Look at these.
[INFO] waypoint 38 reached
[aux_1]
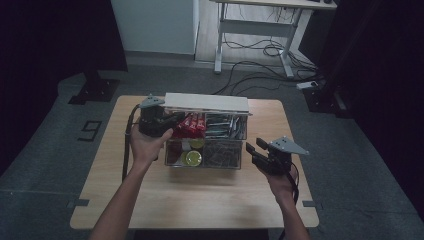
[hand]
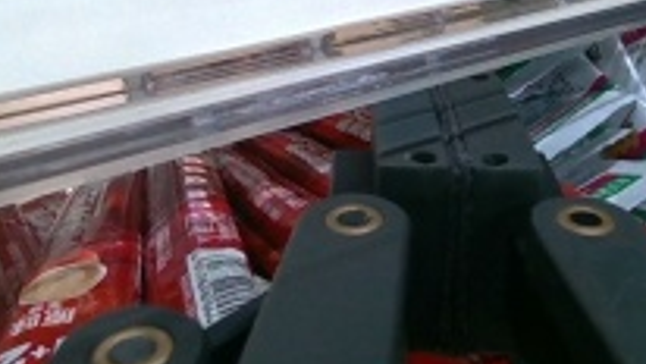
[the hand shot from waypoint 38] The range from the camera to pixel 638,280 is 6.4 centimetres.
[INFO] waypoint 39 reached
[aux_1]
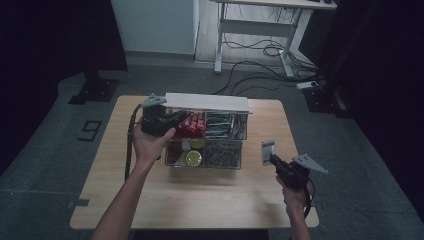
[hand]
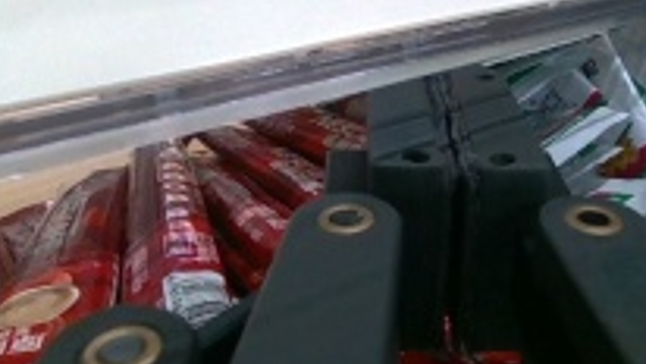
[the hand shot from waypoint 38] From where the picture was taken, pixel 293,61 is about 16.1 centimetres away.
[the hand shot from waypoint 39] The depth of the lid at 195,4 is 15.9 centimetres.
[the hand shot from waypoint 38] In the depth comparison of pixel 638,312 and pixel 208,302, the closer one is pixel 638,312.
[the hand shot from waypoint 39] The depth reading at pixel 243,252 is 16.4 centimetres.
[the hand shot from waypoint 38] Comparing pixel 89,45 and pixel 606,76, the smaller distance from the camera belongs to pixel 89,45.
